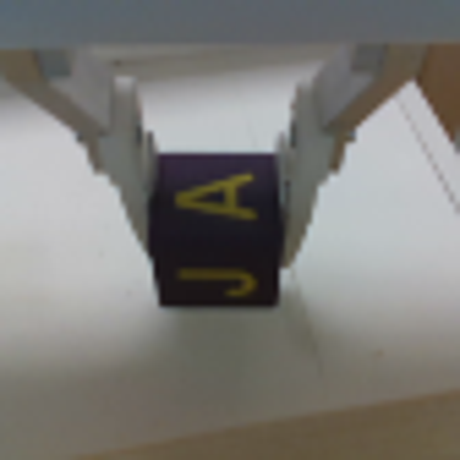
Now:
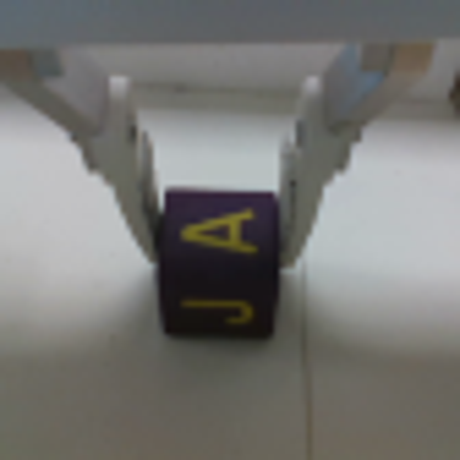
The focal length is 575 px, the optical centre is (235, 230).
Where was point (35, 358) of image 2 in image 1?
[65, 322]
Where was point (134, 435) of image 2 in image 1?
[168, 362]
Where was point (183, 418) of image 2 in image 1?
[205, 341]
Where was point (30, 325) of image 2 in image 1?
[50, 297]
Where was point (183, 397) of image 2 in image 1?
[200, 325]
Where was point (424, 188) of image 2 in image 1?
hidden
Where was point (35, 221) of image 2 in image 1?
[24, 209]
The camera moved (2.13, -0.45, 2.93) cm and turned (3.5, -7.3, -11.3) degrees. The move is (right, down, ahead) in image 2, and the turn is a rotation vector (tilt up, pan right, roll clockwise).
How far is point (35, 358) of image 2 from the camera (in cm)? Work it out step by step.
Same point in image 1: (65, 322)
Lens distortion: small
With the camera's turn undone = (65, 322) rotated by (-3.5, 7.3, 11.3) degrees = (123, 327)
Disparity in x = 123 - 35 = 88 px
Pixels from centre = 123 - 235 = -112 px
Depth = (focal length * move right - pixels from centre * move ahead) / disparity = (575 * 2.13 - (-112) * 2.93) / 88 = (1224.75 - (-328.16)) / 88 = 1552.91 / 88 = 17.6 cm
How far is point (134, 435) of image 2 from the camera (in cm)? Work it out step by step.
Same point in image 1: (168, 362)
Lens distortion: small
With the camera's turn undone = (168, 362) rotated by (-3.5, 7.3, 11.3) degrees = (213, 389)
Disparity in x = 213 - 134 = 79 px
Pixels from centre = 213 - 235 = -22 px
Depth = (focal length * move right - pixels from centre * move ahead) / disparity = (575 * 2.13 - (-22) * 2.93) / 79 = (1224.75 - (-64.46)) / 79 = 1289.21 / 79 = 16.3 cm
